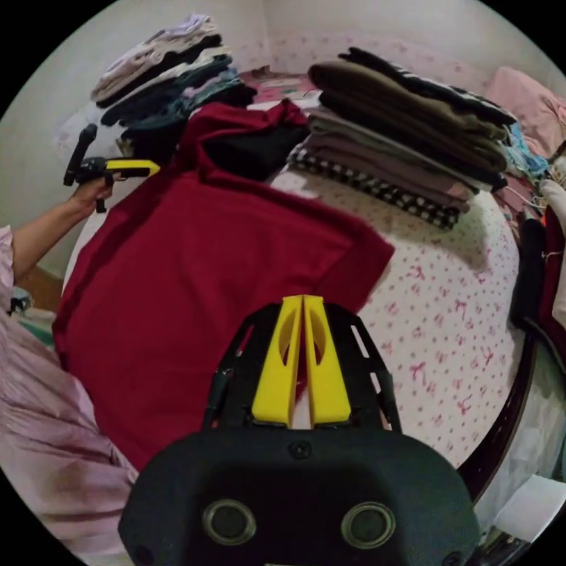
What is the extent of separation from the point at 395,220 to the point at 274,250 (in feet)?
0.747

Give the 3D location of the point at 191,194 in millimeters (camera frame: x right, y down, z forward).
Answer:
(-212, -205, 402)

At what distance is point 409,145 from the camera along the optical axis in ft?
0.764

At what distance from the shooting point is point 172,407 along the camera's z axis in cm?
21.4

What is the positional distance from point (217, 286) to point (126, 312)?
0.194 metres

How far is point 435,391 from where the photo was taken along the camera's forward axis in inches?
7.29

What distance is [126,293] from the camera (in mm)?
308

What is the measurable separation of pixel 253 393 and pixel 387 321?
0.764 ft

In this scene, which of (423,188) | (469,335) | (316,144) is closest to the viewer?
(469,335)

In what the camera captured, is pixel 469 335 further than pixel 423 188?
No

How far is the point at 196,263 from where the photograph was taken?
12.13 inches

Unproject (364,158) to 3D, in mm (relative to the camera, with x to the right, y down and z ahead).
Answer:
(145, -233, 300)

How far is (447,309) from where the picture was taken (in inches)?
9.03

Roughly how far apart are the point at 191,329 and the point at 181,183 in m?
0.381

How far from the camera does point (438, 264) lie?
0.263 m

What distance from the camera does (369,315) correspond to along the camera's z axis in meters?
0.245

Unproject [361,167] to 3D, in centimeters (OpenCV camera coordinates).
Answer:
(14.3, -22.1, 31.7)

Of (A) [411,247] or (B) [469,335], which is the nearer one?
(B) [469,335]

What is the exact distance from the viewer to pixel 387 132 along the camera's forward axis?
233 mm

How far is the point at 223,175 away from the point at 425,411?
552mm

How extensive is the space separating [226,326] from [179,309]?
0.090 meters

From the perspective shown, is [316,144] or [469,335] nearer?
[469,335]

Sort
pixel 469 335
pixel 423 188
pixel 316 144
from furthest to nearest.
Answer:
pixel 316 144
pixel 423 188
pixel 469 335
